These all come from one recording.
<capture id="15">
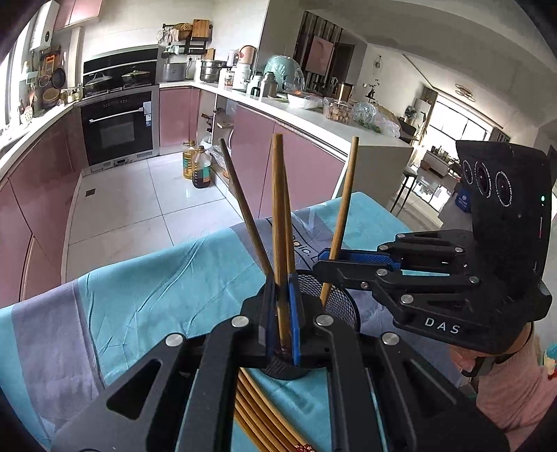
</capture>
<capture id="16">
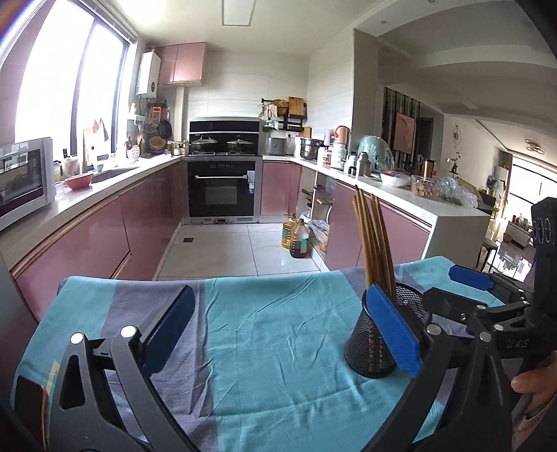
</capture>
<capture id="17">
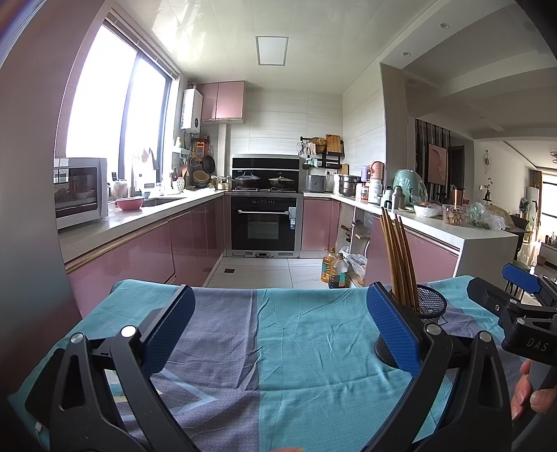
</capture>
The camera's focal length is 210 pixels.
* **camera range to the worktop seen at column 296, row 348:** 0.27 metres
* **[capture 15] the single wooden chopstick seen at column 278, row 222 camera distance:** 0.11 metres
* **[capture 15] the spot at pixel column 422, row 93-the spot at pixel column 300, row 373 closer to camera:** the spot at pixel column 300, row 373
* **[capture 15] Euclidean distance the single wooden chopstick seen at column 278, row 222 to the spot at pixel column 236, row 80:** 1.69 metres
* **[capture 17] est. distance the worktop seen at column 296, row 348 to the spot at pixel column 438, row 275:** 0.75 metres
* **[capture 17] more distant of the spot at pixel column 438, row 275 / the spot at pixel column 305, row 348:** the spot at pixel column 438, row 275
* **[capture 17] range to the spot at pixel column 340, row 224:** 2.11 metres
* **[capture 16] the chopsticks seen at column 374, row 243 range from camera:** 0.23 metres
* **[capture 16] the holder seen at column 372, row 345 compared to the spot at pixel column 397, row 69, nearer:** the holder seen at column 372, row 345
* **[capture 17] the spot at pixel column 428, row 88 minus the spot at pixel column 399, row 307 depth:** 1.71 metres
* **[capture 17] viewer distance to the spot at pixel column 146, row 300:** 0.33 metres
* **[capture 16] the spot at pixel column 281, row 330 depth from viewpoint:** 0.27 metres
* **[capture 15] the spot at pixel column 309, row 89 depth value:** 2.67 metres
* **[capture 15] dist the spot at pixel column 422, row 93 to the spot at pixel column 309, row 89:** 4.71 metres
